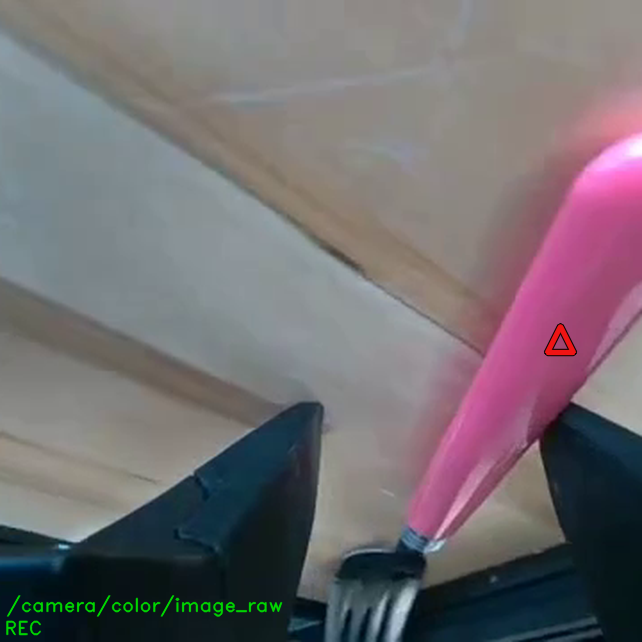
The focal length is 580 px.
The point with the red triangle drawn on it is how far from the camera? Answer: 8.6 centimeters
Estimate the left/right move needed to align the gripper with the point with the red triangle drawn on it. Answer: right 1.6 centimeters
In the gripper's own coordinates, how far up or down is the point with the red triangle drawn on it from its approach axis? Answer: up 2.3 centimeters
